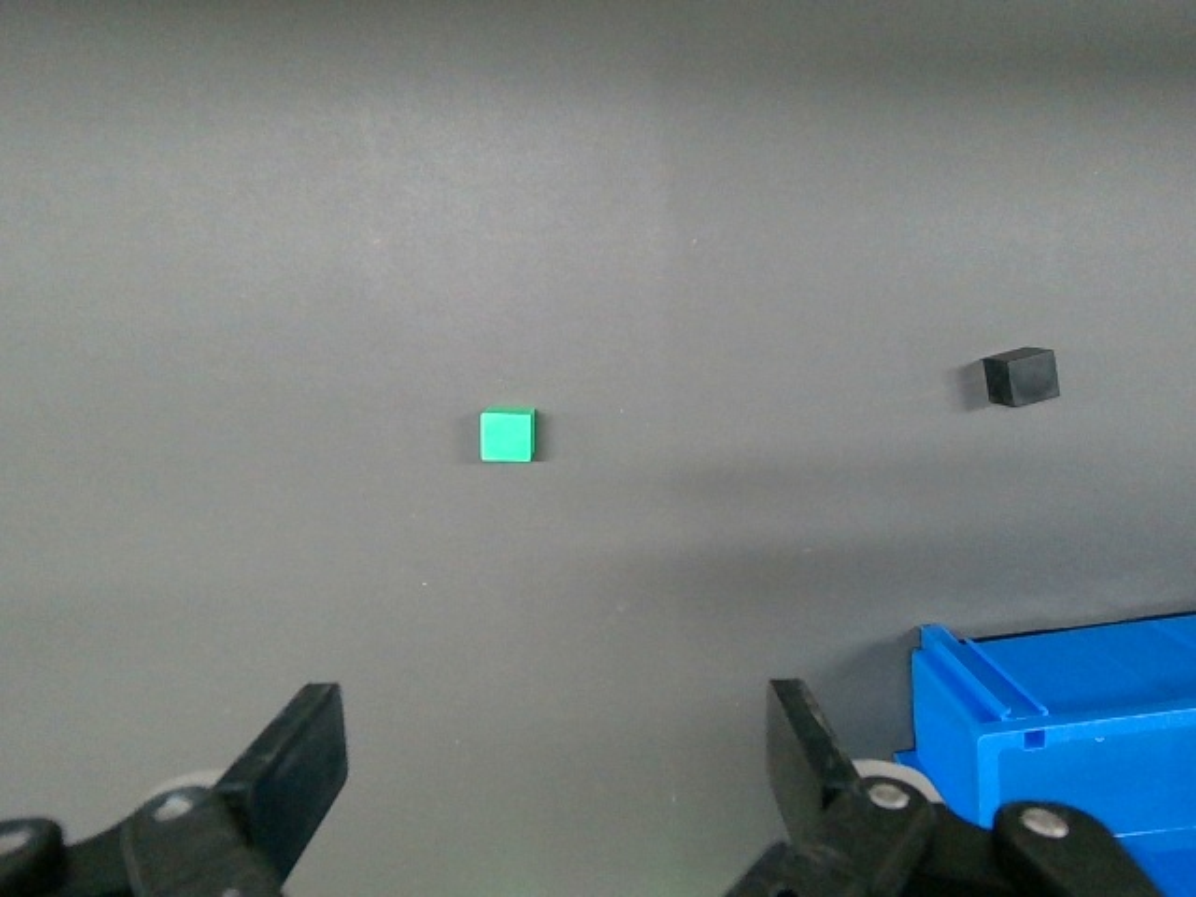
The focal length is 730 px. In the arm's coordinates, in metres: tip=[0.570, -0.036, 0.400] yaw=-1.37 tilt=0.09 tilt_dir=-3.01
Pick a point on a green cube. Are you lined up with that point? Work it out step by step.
Green cube: pixel (509, 428)
Where the gripper would land: (593, 445)
Gap right in the picture ≈ -0.061 m
Gap up in the picture ≈ 0.018 m
Picture right, in the arm's axes = (cos(yaw), sin(yaw)) = (cos(-1.37), sin(-1.37)) = (0.199, -0.980)
Picture up, in the arm's axes = (-sin(yaw), cos(yaw)) = (0.980, 0.199)
Move = gap right * picture right + gap up * picture up = -0.061 * (0.199, -0.980) + 0.018 * (0.980, 0.199) = (0.006, 0.063) m
New position = tip + move = (0.570, -0.036) + (0.006, 0.063) = (0.576, 0.027) m
Length of the move = sqrt(0.006^2 + 0.063^2) = 0.063 m
Lined up (within 0.02 m)? 0.063 >= 0.02, so no
